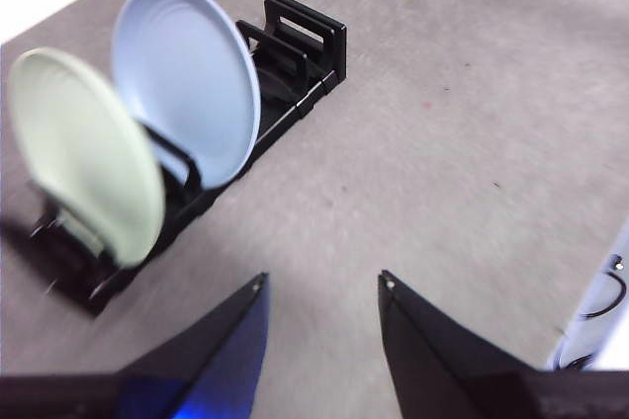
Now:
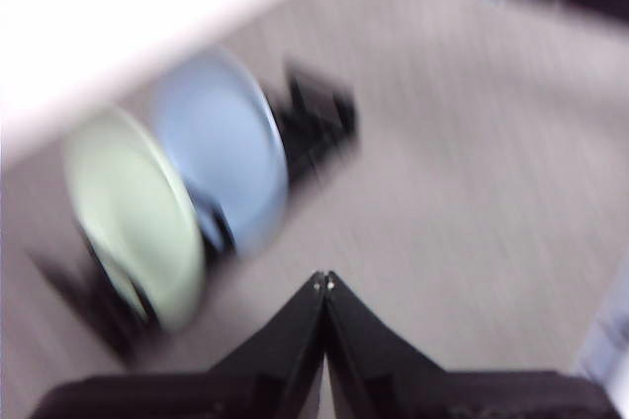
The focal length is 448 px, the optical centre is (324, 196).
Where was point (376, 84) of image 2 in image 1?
[367, 10]
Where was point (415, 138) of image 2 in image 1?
[411, 75]
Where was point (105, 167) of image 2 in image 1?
[50, 111]
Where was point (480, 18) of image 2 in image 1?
out of view
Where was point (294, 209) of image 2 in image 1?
[275, 156]
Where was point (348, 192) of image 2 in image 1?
[336, 137]
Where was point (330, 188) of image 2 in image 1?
[316, 132]
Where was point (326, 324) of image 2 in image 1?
on the gripper
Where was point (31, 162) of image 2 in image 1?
out of view
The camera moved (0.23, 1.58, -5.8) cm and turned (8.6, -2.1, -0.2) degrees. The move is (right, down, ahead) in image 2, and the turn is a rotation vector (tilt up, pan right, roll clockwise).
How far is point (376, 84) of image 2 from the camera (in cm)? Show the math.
In image 1: (367, 10)
Lens distortion: small
Without the rotation = (367, 10) rotated by (-8.6, 2.1, 0.2) degrees = (382, 84)
Parallax in x = 382 - 376 = 6 px, too small to triangulate
Estimated depth: about 72.8 cm
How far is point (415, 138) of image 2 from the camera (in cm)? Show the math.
In image 1: (411, 75)
Lens distortion: small
Without the rotation = (411, 75) rotated by (-8.6, 2.1, 0.2) degrees = (426, 145)
Parallax in x = 426 - 415 = 11 px
Pixels from centre = 426 - 324 = 102 px
Depth = (focal length * move right - pixels from centre * move ahead) / parallax = (448 * 0.23 - 102 * (-5.8)) / 11 = (103.04 - (-591.6)) / 11 = 694.64 / 11 = 63.1 cm
